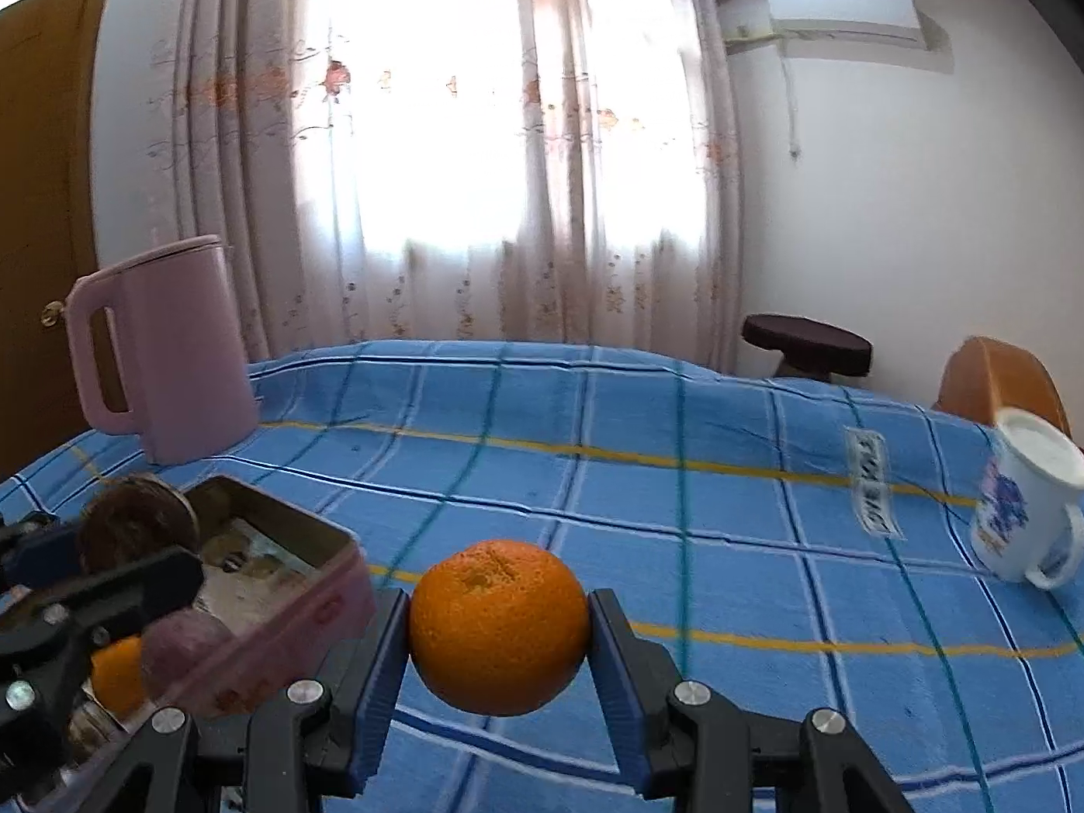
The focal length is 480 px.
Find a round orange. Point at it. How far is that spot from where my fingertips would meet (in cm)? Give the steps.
Where the fingertips would meet: pixel (498, 608), depth ≈ 12.9 cm
Round orange: pixel (499, 631), depth ≈ 9.9 cm
Forward = object depth - fingertip depth = 9.9 - 12.9 = -3.0 cm
Right of the fingertips ≈ 0.0 cm
Down from the fingertips ≈ -0.4 cm
Distance = √(forward² + right² + down²) = √((-3.0)² + 0.0² + (-0.4)²) = 3.0 cm
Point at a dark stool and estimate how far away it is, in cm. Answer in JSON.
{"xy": [819, 351], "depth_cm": 151.6}
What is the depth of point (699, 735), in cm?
6.4
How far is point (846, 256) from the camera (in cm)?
162.1
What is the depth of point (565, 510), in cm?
29.8
